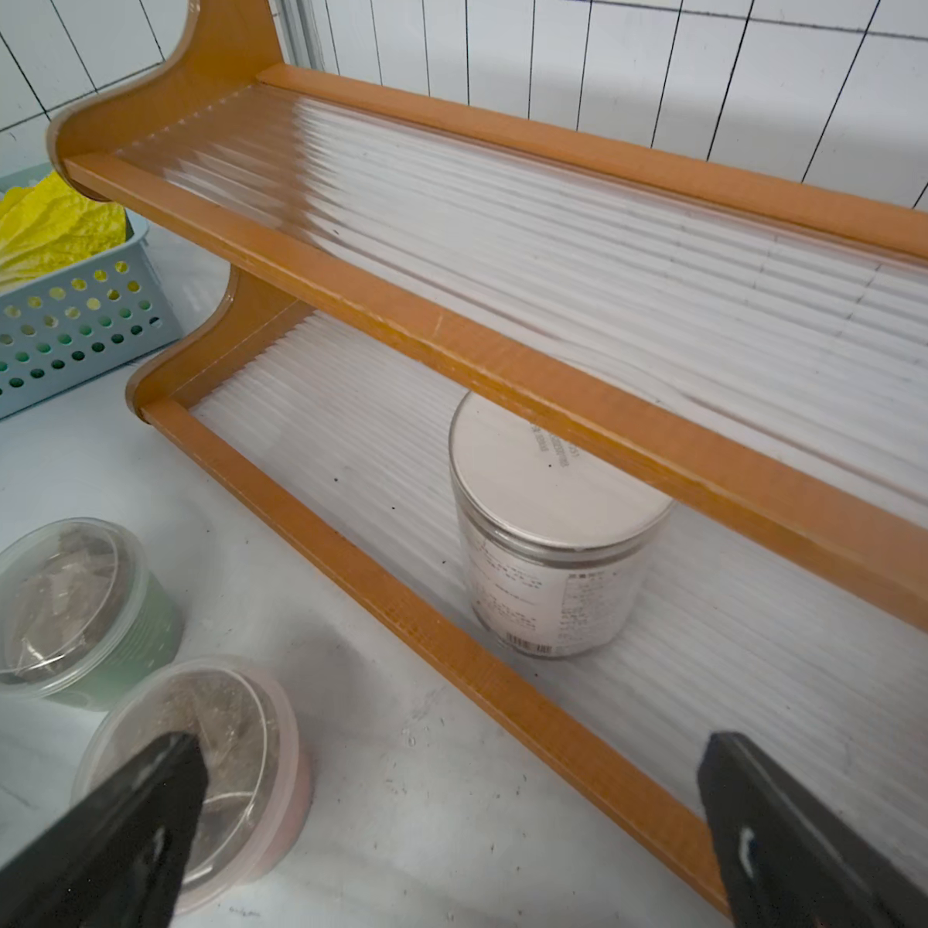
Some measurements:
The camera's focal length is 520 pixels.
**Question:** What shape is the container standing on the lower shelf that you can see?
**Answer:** a cylinder

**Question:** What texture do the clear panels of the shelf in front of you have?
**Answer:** ridged, with parallel lines

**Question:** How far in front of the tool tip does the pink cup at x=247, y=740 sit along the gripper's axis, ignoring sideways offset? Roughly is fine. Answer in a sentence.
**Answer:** Ignoring sideways offset, the pink cup at x=247, y=740 is ahead of the fingertips along the approach axis by 0.07 m.

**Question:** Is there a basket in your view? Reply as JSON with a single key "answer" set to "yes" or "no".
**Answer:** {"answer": "yes"}

